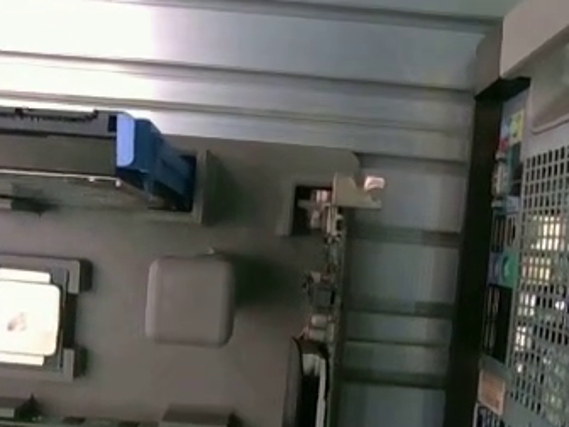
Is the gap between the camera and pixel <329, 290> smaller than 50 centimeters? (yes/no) Yes
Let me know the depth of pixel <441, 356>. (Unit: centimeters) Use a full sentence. Pixel <441, 356> is at a depth of 36.7 centimeters.
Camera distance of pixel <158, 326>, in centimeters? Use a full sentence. Measured from the camera, pixel <158, 326> is 22.3 centimeters away.
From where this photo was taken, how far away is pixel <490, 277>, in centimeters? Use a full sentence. The z-distance from the camera to pixel <490, 277> is 34.7 centimeters.
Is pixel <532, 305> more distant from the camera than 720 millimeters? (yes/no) No
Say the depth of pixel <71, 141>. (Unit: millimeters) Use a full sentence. In this image, the depth of pixel <71, 141> is roughly 214 millimeters.
